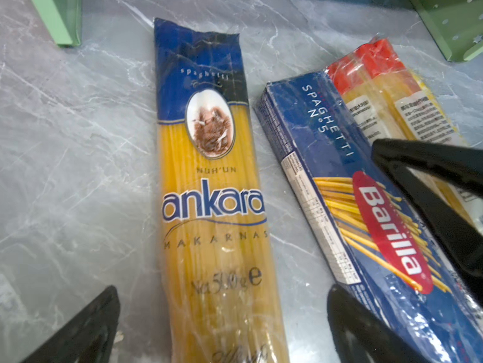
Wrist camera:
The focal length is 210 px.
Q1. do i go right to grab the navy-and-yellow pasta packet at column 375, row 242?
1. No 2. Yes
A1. 2. Yes

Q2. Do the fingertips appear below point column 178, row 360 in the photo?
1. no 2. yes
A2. 1. no

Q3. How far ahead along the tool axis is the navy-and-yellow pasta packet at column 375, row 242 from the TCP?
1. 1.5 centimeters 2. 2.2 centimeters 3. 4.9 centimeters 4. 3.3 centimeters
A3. 3. 4.9 centimeters

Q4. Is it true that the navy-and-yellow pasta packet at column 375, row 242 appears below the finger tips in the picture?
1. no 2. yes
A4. 1. no

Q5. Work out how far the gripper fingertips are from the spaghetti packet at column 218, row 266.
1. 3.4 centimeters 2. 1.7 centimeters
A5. 1. 3.4 centimeters

